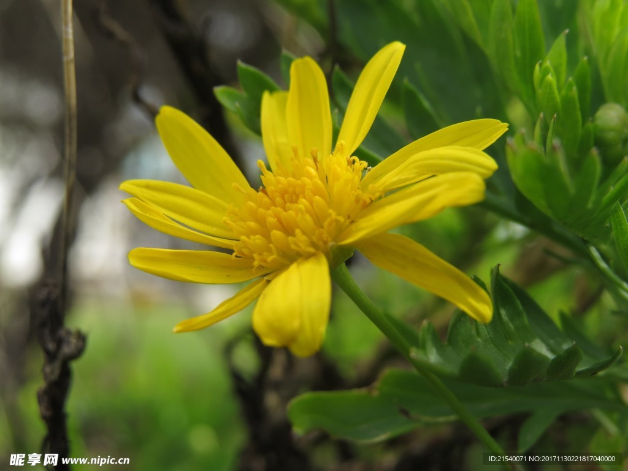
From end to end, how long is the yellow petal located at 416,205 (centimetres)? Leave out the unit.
1.9
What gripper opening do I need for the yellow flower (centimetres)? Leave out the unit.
5.2
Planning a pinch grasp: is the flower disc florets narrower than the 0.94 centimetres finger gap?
No
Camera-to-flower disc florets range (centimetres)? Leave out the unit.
11.7
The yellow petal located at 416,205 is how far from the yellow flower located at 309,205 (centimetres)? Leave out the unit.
2.3
